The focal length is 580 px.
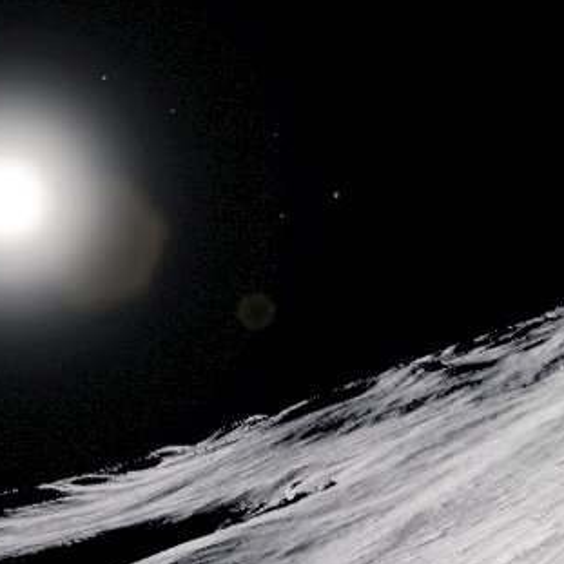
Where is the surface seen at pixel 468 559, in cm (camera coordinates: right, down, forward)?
(1031, 1544, 2970)

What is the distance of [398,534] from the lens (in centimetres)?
4410

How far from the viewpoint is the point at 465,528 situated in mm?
36138

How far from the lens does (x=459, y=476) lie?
2217 inches

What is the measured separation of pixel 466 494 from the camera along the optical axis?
45552mm

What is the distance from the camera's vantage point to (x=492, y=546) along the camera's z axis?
97.4 ft

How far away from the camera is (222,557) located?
210 ft

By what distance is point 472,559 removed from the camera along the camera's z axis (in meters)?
29.4

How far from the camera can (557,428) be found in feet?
175

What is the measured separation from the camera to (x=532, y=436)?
5737 cm
